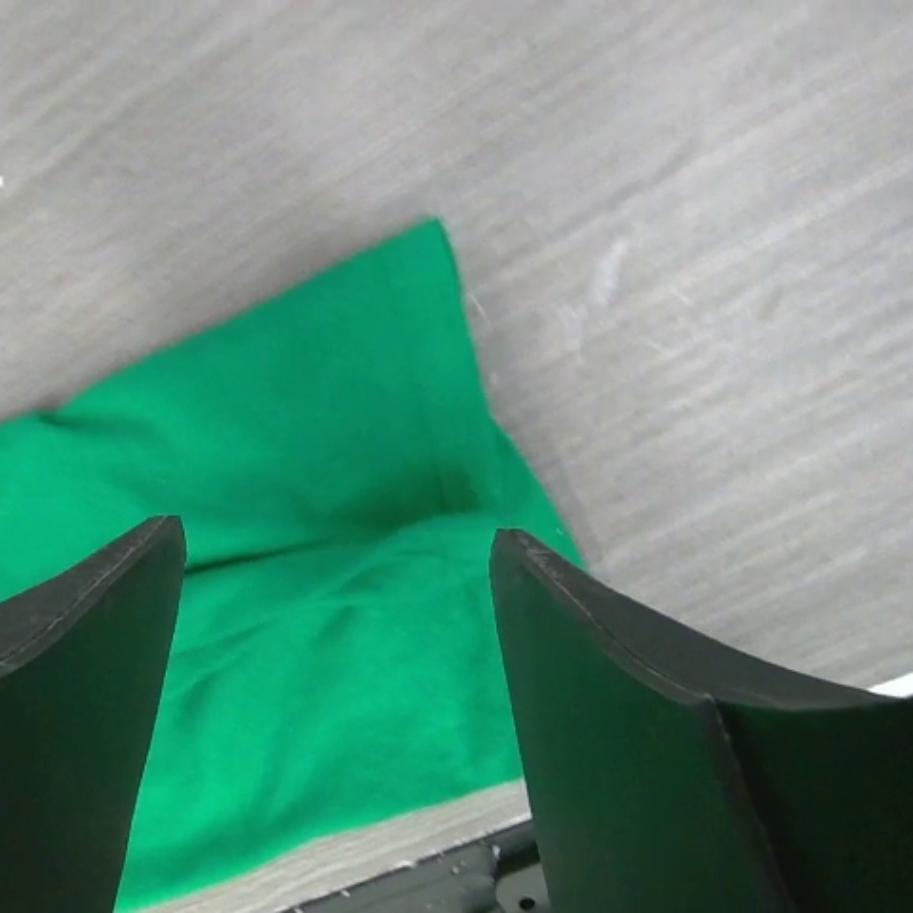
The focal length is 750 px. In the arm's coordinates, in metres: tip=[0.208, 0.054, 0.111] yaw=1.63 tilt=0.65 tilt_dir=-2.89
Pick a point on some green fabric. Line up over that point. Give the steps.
Green fabric: pixel (337, 470)
Spot straight below the gripper: (383, 440)
Error right in the picture ≈ -0.015 m
Error up in the picture ≈ -0.011 m
Picture right, in the arm's axes = (cos(yaw), sin(yaw)) = (cos(1.63), sin(1.63)) = (-0.059, 0.998)
Picture up, in the arm's axes = (-sin(yaw), cos(yaw)) = (-0.998, -0.059)
Move = error right × picture right + error up × picture up = -0.015 × (-0.059, 0.998) + (-0.011) × (-0.998, -0.059) = (0.012, -0.014) m
Target = tip + move = (0.208, 0.054) + (0.012, -0.014) = (0.220, 0.040) m
Distance to move = √(0.012² + (-0.014)²) = 0.018 m
Already lined up (within 0.02 m)? 0.018 < 0.02, so yes
